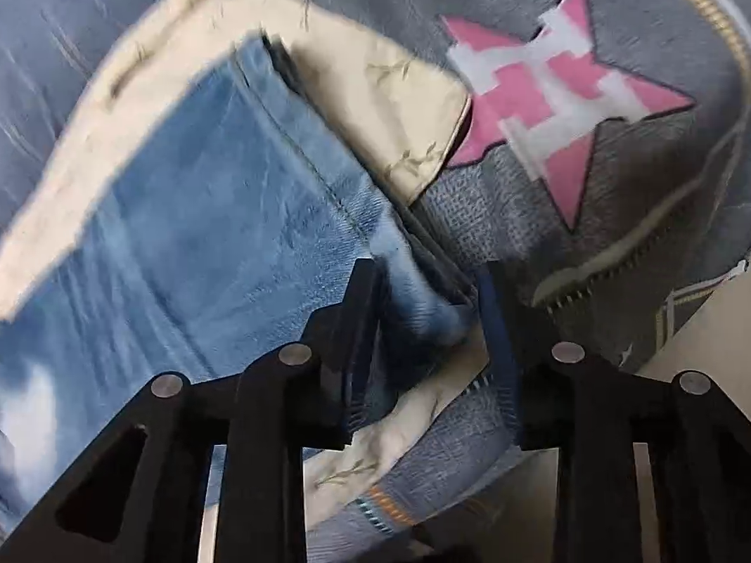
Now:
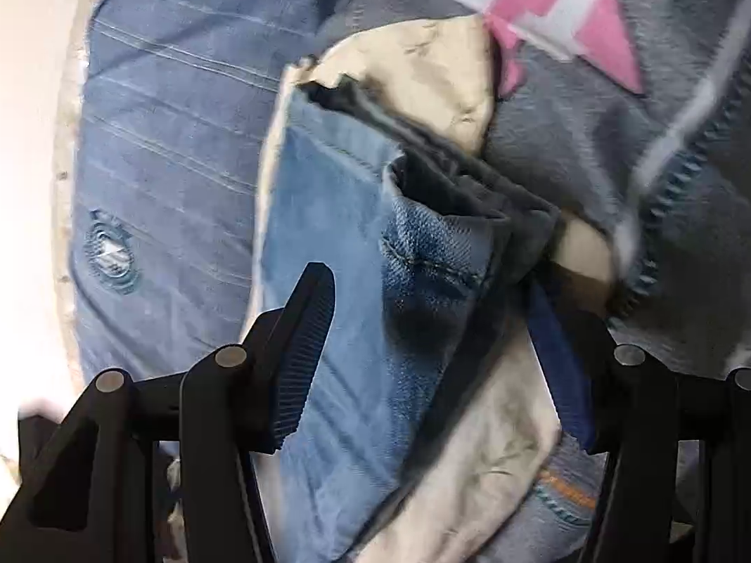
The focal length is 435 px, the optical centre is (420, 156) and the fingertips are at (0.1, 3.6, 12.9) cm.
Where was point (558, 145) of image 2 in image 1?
[486, 236]
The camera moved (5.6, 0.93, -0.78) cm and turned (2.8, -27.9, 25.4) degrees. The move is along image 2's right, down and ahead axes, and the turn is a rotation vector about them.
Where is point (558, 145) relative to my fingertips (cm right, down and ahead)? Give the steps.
Match in image 1: (486, 236)
Lens distortion: small
Without the rotation = (486, 236) rotated by (-2.8, 27.9, -25.4) degrees = (781, 180)
Shift in x = 781 - 558 = 223 px
Pixels from centre = 781 - 420 = 361 px
Depth = (focal length * move right - pixels from centre * move ahead) / shift = (435 * 5.6 - 361 * (-0.78)) / 223 = (2436 - (-281.58)) / 223 = 2717.58 / 223 = 12.2 cm
Right of the camera = (x - centre x) * depth / focal length = (558 - 420) * 12.2 / 435 = 3.9 cm
Down from the camera = (y - centre y) * depth / focal length = (145 - 156) * 12.2 / 435 = -0.3 cm
Offset = (right, down, depth) - fingertips = (3.9, -0.3, 12.2) - (0.1, 3.6, 12.9) = (3.8, -3.9, -0.7) cm
Is that point where the fingertips would close? no
